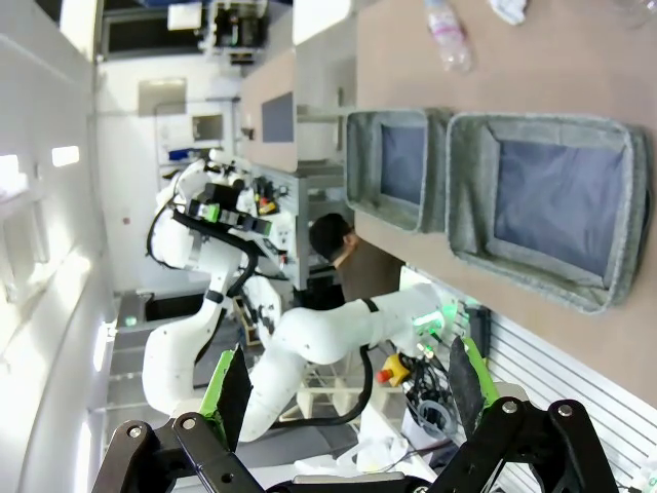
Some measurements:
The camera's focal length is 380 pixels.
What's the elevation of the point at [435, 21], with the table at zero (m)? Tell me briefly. Relative to the table, the height of the point at [435, 21] is 0.052 metres.
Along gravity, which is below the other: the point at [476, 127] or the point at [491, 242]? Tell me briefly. Of the point at [476, 127] and the point at [491, 242], the point at [491, 242] is lower.
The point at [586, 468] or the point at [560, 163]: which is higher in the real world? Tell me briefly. Of the point at [586, 468] and the point at [560, 163], the point at [586, 468] is higher.
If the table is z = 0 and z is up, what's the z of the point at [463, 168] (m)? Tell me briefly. Measured up from the table, the point at [463, 168] is at 0.056 metres.
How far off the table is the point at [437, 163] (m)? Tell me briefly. The point at [437, 163] is 0.054 metres above the table.
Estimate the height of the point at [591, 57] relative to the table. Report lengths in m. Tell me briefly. Relative to the table, the height of the point at [591, 57] is 0.000 metres.
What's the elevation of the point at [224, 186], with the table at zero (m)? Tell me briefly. Relative to the table, the height of the point at [224, 186] is 0.378 metres.
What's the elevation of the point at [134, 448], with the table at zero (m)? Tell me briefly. Measured up from the table, the point at [134, 448] is at 0.495 metres.
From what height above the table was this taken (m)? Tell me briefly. The lens's height over the table is 0.471 metres.
